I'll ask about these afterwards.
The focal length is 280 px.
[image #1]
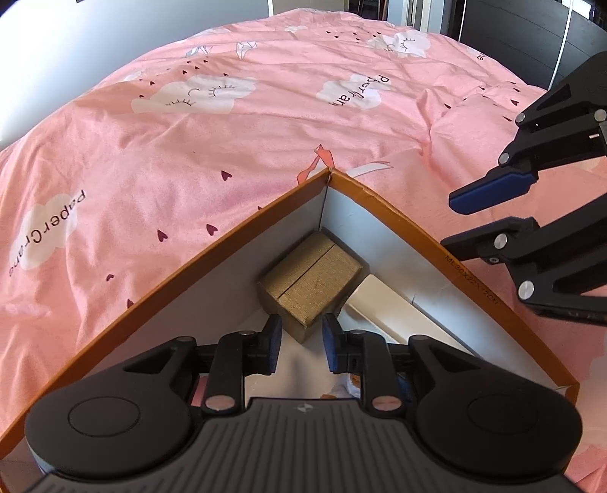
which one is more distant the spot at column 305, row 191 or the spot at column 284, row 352 the spot at column 284, row 352
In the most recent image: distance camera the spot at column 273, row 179 29.4 cm
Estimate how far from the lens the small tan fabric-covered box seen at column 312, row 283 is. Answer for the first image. 18.5 cm
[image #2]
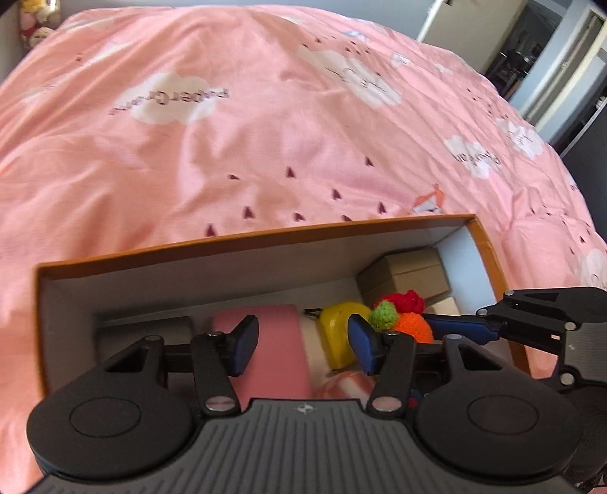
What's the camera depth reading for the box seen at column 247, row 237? 12.9 cm
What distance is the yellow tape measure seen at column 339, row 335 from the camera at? 22.3 cm
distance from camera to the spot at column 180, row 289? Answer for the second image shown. 16.3 cm
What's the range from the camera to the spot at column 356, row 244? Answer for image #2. 18.3 cm
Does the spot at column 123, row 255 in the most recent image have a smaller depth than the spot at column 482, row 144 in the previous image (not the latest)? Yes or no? yes
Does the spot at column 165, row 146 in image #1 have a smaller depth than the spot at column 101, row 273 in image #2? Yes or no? no
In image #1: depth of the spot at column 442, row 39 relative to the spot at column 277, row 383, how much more 35.6 cm
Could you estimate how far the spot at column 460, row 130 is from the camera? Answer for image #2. 51.3 cm
